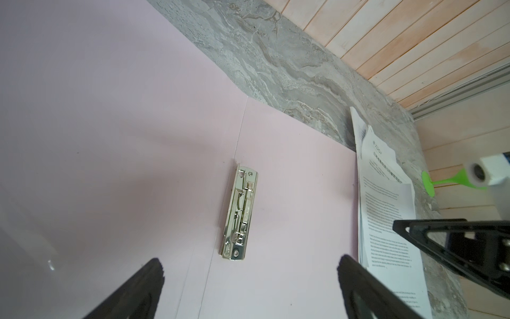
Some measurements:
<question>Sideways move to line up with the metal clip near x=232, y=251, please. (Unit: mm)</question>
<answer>17 millimeters to the left or so.</answer>
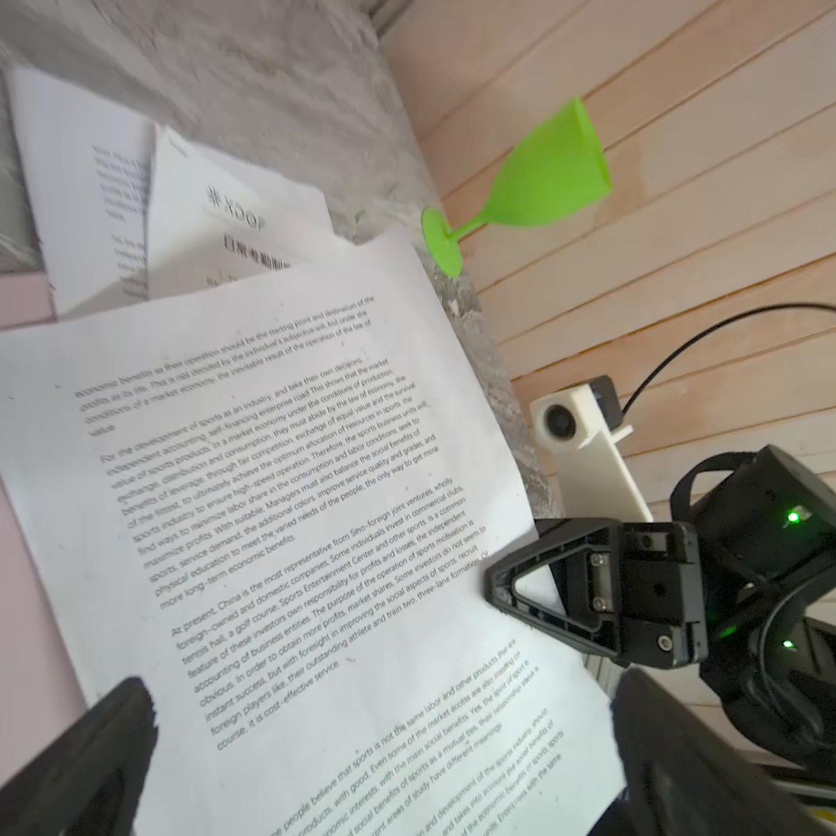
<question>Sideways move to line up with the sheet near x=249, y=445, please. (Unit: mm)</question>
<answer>61 millimeters to the left or so.</answer>
